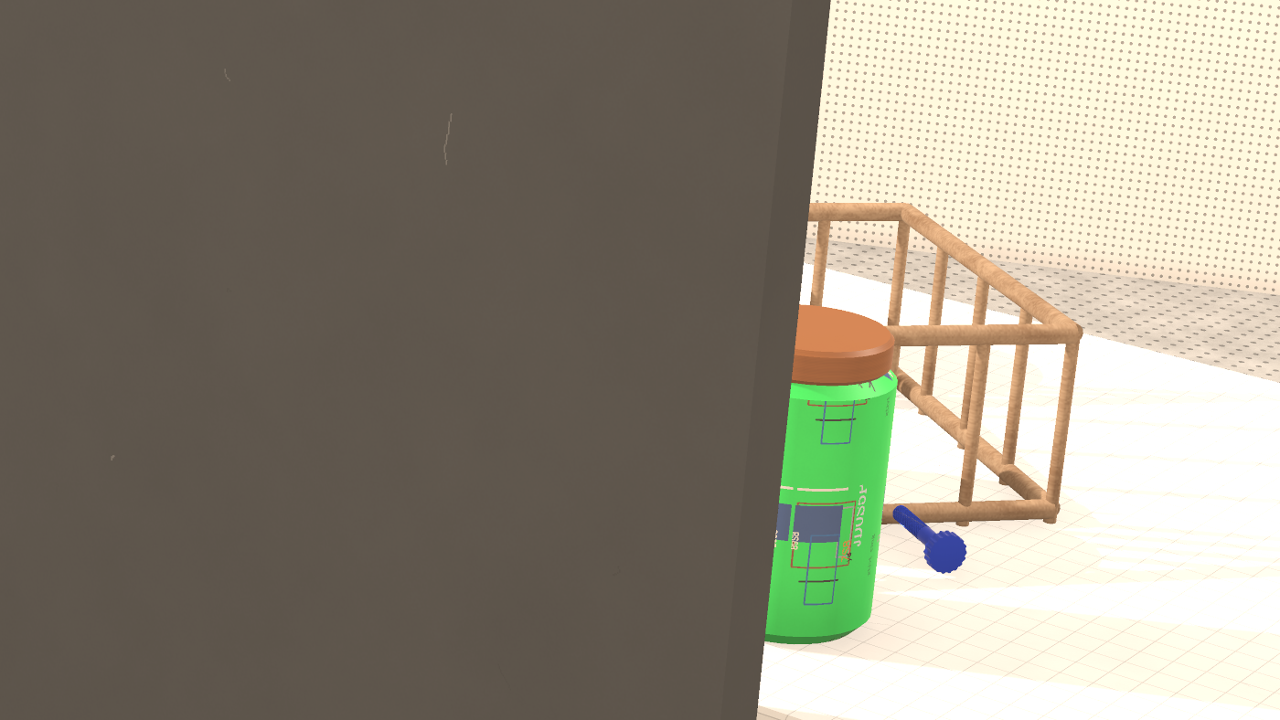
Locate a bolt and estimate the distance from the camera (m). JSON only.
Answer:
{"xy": [937, 545], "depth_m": 1.500}

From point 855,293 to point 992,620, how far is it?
50.9 cm

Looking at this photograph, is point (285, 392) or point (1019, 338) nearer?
point (285, 392)

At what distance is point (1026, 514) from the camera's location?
157.6 centimetres

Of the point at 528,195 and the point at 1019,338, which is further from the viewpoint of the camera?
the point at 1019,338

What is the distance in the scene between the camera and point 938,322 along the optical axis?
171.4 centimetres

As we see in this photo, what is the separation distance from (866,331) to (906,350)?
0.439 meters

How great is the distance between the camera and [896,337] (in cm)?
152.4

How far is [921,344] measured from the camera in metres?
1.531

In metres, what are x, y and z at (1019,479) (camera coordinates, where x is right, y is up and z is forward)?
(0.187, -0.059, 1.611)

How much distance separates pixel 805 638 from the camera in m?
1.404

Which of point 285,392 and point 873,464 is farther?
point 873,464

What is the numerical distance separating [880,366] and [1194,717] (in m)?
0.197

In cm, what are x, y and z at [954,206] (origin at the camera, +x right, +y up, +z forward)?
(49.3, 24.1, 512.4)

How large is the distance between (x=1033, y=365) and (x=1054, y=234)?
3314mm

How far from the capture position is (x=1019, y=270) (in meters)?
5.093

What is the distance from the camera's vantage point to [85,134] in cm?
96.4

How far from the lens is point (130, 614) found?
995 millimetres
